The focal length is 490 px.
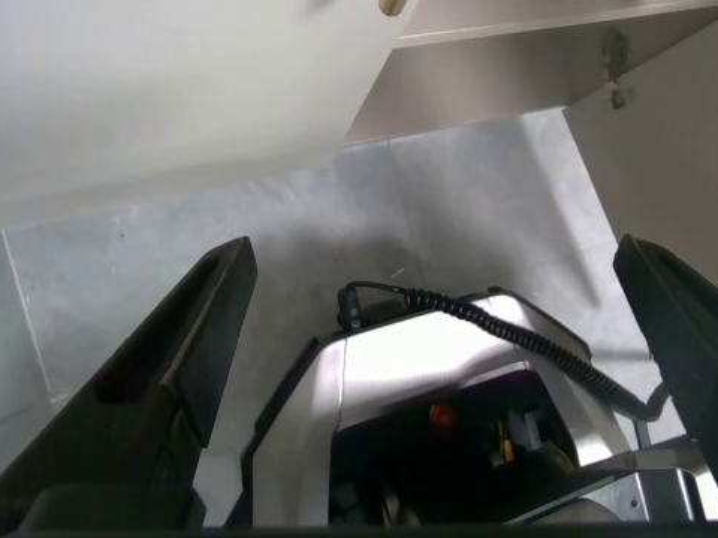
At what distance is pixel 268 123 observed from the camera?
41.0 centimetres

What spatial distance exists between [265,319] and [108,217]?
257 millimetres

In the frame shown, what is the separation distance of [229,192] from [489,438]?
0.500 m

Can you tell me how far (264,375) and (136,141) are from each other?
1.499 feet

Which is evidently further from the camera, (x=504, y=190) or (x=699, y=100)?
(x=504, y=190)

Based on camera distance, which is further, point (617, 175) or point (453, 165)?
point (453, 165)

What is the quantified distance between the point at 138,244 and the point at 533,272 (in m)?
0.631

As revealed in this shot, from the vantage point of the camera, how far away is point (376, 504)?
580 millimetres

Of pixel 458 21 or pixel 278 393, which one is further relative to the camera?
pixel 278 393

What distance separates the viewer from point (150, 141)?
377 millimetres

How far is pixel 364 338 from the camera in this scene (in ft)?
1.740

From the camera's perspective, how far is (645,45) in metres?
0.566

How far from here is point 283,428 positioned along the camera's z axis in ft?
1.720

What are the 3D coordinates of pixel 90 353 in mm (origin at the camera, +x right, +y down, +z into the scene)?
(-367, 117, 700)

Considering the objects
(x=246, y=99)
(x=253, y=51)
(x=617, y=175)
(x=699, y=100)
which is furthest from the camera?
(x=617, y=175)

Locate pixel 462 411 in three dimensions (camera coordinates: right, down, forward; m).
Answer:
(0.122, 0.167, 0.557)

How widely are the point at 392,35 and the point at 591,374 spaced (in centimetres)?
48.5

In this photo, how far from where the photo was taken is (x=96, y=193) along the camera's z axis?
1.605 feet

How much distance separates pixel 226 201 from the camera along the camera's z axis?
0.739 metres

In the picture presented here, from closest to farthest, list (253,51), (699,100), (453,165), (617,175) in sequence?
(253,51), (699,100), (617,175), (453,165)

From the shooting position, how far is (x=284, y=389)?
1.748 ft

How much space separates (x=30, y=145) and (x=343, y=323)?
0.337m

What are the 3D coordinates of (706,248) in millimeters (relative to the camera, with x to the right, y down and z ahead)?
(456, -27, 594)
